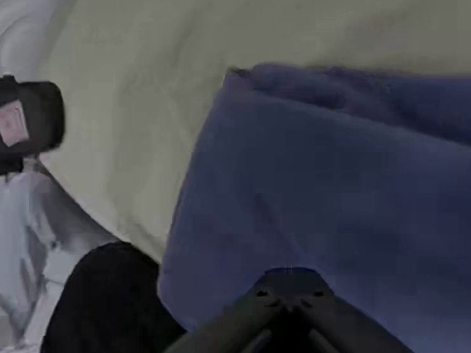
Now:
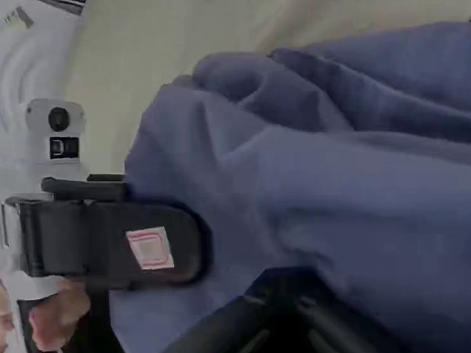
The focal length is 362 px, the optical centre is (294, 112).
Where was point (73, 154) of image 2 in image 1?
moved
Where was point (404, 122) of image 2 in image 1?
[445, 146]
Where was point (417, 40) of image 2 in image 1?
[457, 88]
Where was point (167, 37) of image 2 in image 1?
[195, 32]
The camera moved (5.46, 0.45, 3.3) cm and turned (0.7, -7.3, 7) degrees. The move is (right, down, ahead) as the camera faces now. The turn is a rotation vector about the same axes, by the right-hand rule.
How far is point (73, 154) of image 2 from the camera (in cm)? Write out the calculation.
In image 1: it moved, so can't triangulate
Depth by eye ≈ 19.2 cm
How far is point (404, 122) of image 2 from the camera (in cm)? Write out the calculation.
In image 1: (445, 146)
Lens distortion: too large to triangulate
Depth by eye ≈ 11.3 cm
